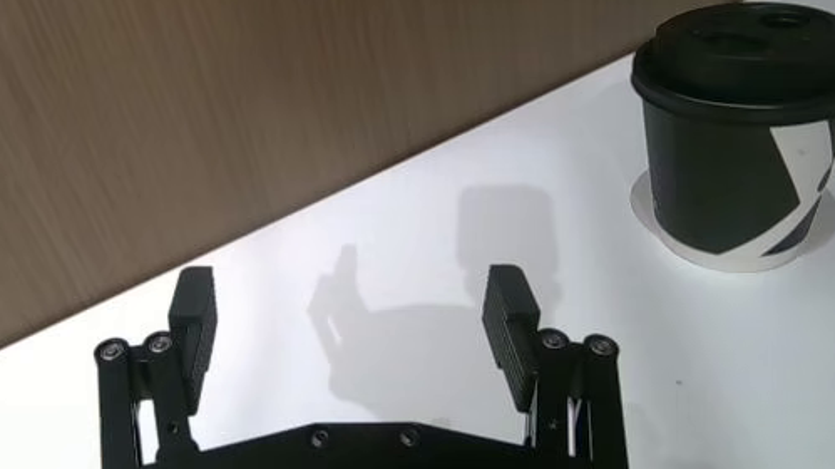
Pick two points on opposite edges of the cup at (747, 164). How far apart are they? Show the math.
True size ≈ 11.7 cm
Edge pixels: (747, 4), (747, 270)
Size in the image = 270 - 4 = 266 px
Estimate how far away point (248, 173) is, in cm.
40.2
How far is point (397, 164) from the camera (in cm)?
43.6
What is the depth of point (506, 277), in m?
0.17
